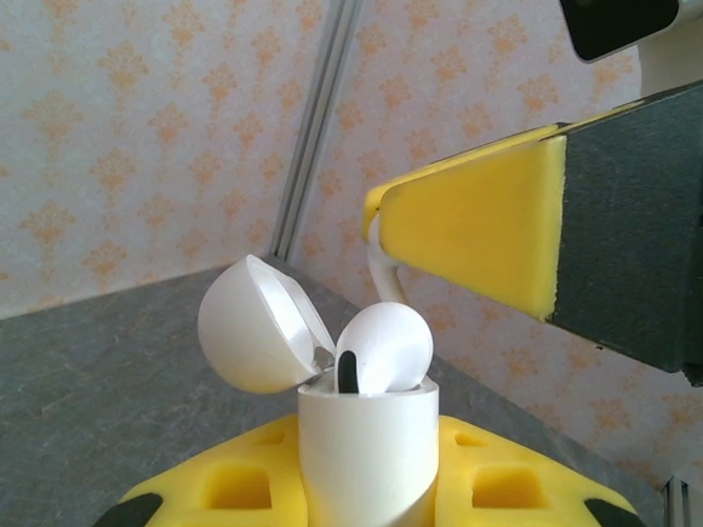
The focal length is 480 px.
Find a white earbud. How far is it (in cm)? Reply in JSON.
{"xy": [386, 344], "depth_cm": 7.1}
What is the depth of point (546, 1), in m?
0.63
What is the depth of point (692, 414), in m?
0.62
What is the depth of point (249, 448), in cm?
7.3
